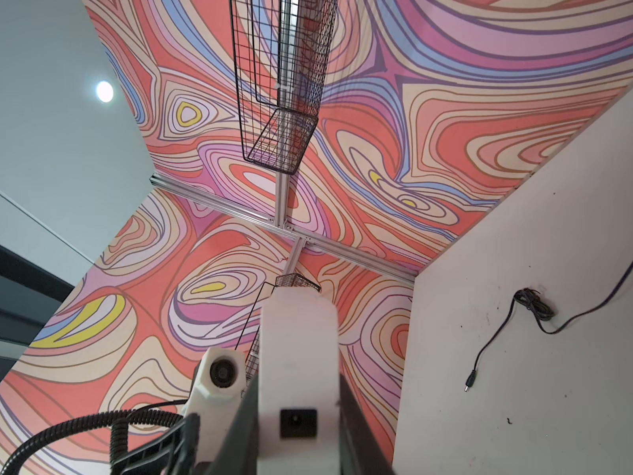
The surface at (360, 232) appears at a camera distance of 32.4 inches.
Looking at the surface at (476, 22) and the surface at (166, 351), the one further back is the surface at (166, 351).
Judging by eye, the surface at (390, 190) is 25.9 inches from the camera.
The depth at the surface at (451, 255) is 25.8 inches.
